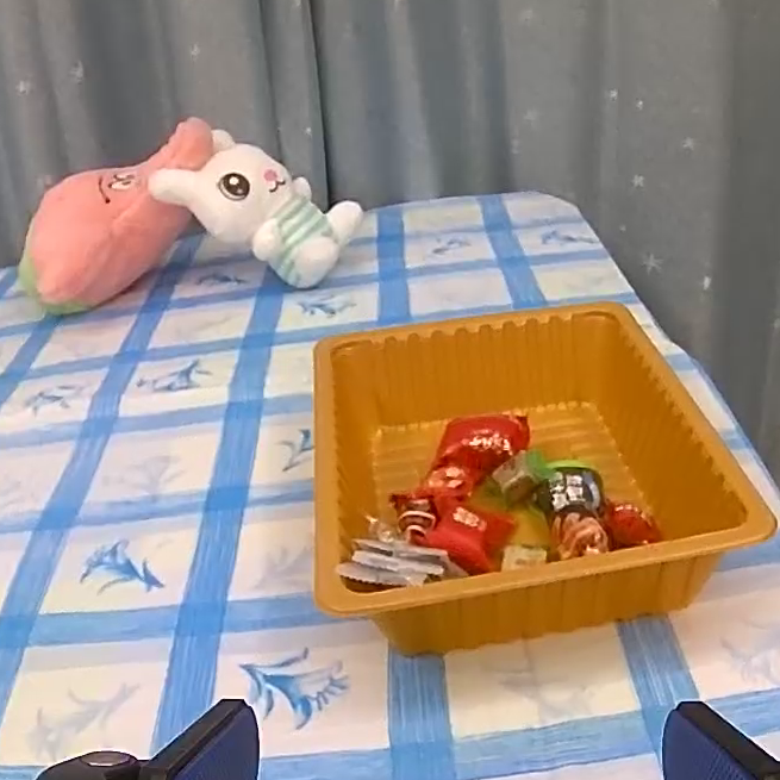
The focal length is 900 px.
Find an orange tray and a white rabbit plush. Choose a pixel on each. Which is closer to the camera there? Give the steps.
Orange tray: pixel (598, 397), depth ≈ 60.8 cm
White rabbit plush: pixel (248, 198), depth ≈ 74.6 cm
Compare the depths: 60.8 < 74.6
Closer: orange tray
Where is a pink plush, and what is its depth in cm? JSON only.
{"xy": [95, 236], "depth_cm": 75.5}
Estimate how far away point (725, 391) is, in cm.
127.2
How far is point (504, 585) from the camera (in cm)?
38.3
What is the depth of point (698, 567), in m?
0.414
